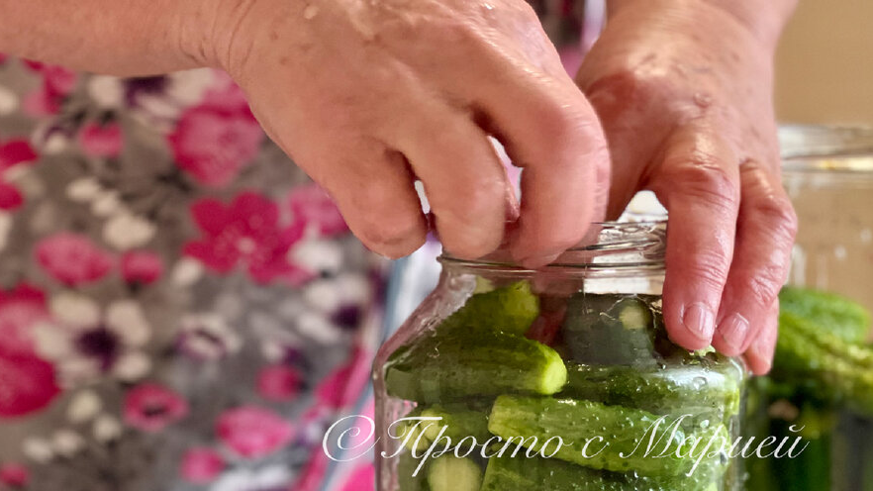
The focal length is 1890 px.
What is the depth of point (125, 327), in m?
1.036
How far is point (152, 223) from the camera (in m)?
1.022
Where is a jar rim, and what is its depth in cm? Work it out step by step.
Pixel: (591, 249)
Edge pixels: (441, 261), (662, 240)
Size in pixels = √((662 − 441)² + (261 − 240)²) = 222 px
Actual size ≈ 8.3 cm
Distance = focal length × actual size ÷ size in pixels = 1890 × 8.3 ÷ 222 = 70.7 cm
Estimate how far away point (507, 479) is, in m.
0.671
